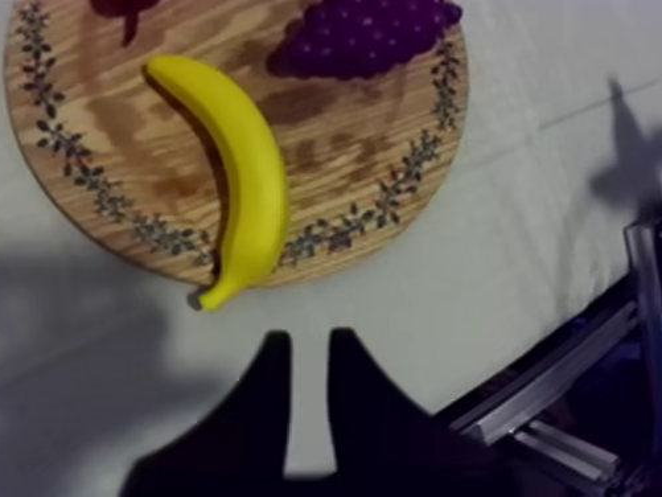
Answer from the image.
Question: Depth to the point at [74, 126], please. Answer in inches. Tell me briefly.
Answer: About 11.1 in.

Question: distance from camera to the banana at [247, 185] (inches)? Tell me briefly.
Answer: 11.5 in, roughly.

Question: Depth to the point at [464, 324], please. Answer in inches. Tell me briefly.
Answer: 15.1 in from the camera.

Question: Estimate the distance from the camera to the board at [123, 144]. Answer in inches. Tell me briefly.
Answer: Looks like 11.7 in.

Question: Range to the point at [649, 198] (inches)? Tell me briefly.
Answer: 18.8 in or so.

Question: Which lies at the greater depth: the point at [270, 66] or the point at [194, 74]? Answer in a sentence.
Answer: The more distant is the point at [270, 66].

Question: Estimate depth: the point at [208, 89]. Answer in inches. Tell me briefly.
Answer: 11.4 in from the camera.

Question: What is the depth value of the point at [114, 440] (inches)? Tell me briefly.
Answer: Approximately 11.6 in.

